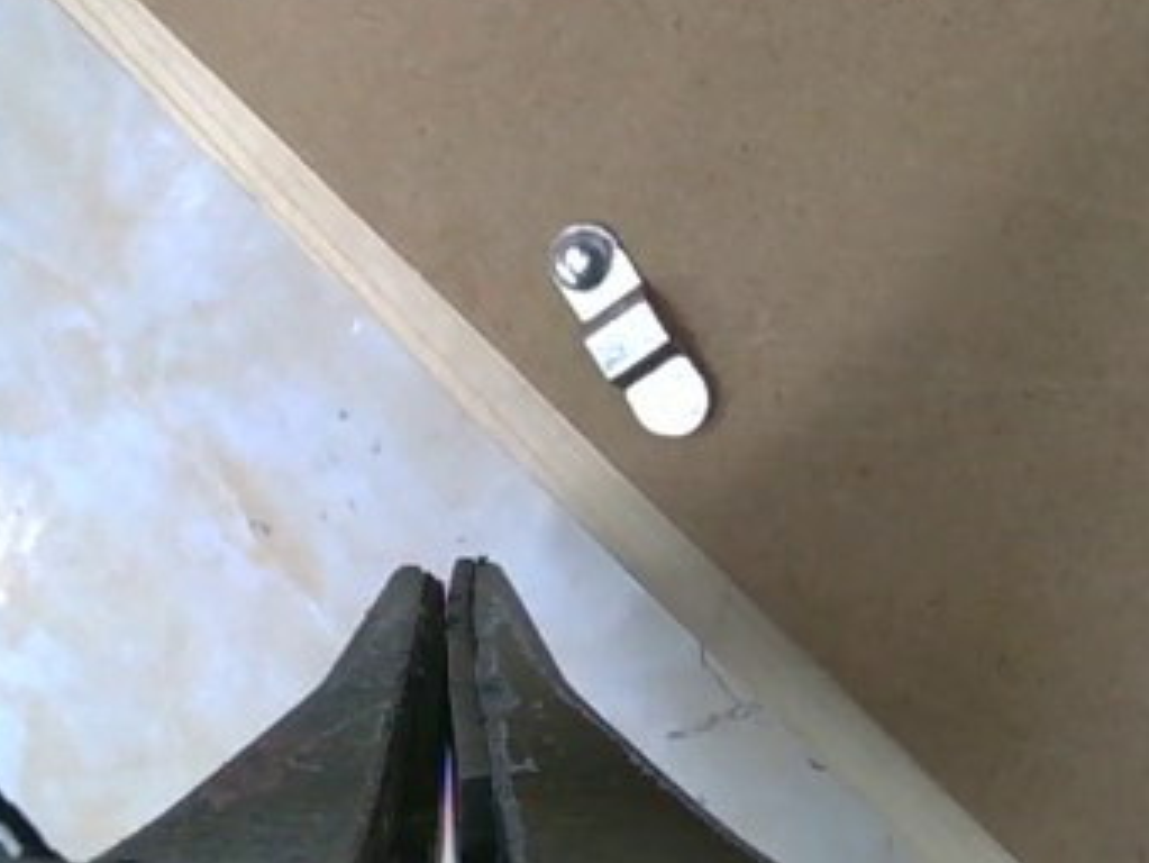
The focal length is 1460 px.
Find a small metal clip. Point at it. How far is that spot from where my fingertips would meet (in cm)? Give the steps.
Where the fingertips would meet: at (451, 593), depth ≈ 14.9 cm
Small metal clip: at (651, 372), depth ≈ 14.0 cm
Ahead = object depth - fingertip depth = 14.0 - 14.9 = -0.9 cm
Right of the fingertips ≈ 2.0 cm
Down from the fingertips ≈ -2.2 cm
Distance = sqrt(ahead^2 + right^2 + down^2) = sqrt((-0.9)^2 + 2.0^2 + (-2.2)^2) = 3.1 cm
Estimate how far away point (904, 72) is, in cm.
13.0
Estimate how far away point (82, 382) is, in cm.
19.7
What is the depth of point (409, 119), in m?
0.149
